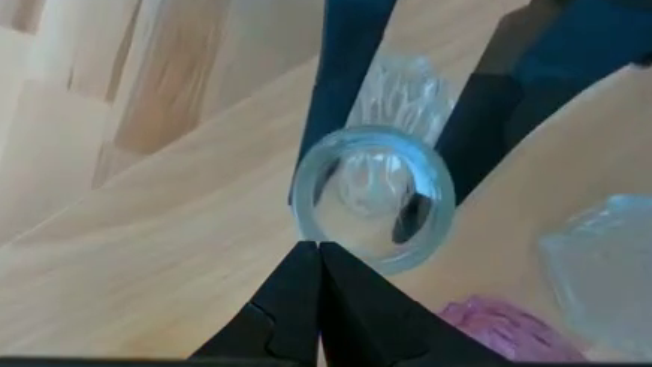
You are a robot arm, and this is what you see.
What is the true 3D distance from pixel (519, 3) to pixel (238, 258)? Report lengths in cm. 18.1 cm.
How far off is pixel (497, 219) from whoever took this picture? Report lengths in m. 0.246 m.
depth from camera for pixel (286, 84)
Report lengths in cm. 21.7 cm.
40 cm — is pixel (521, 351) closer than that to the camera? Yes.
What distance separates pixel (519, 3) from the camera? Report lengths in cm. 24.3 cm.
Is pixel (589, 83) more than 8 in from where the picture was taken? No.
